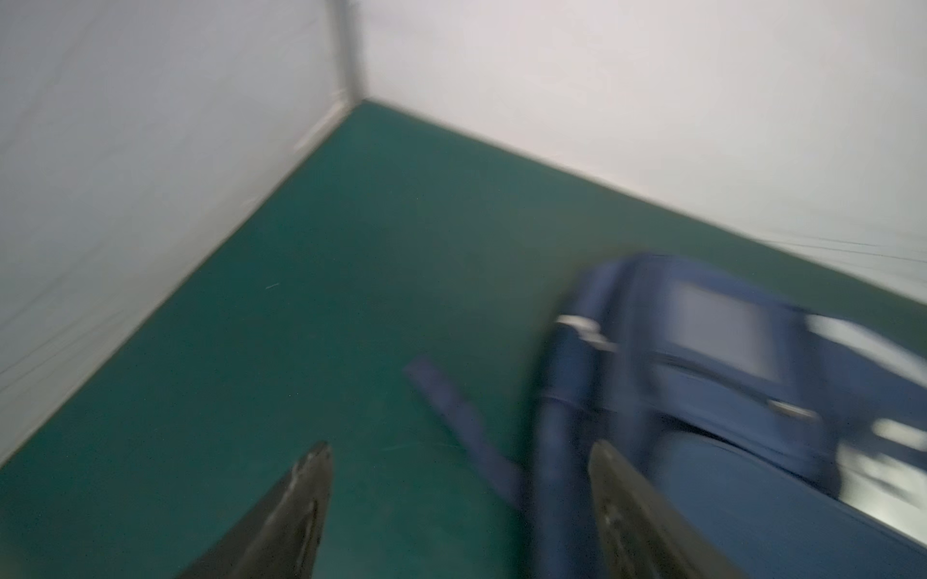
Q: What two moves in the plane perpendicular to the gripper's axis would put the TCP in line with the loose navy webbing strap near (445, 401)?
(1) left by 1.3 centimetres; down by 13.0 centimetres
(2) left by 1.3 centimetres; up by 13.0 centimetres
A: (1)
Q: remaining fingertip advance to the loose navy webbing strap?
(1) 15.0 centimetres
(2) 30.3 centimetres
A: (1)
